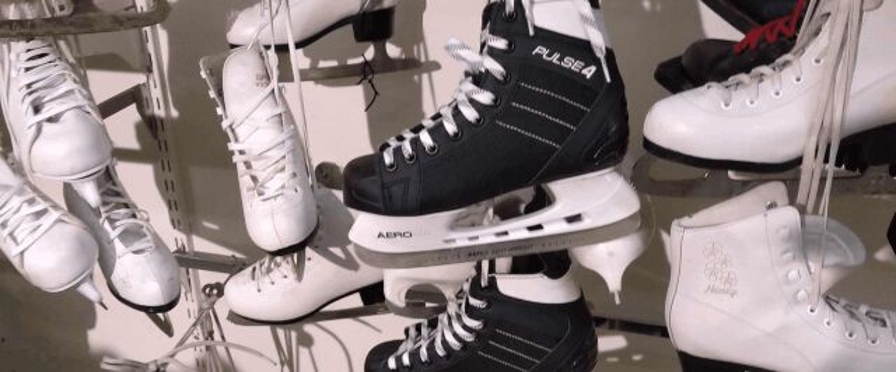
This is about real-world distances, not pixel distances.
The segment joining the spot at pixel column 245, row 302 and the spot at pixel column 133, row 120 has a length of 0.5 m.
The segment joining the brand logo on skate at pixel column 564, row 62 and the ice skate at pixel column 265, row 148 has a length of 0.4 m.
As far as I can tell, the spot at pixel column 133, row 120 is 1.9 m from the camera.
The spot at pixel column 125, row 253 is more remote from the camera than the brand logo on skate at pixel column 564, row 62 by 0.2 m.
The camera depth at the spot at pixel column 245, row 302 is 1.6 m.
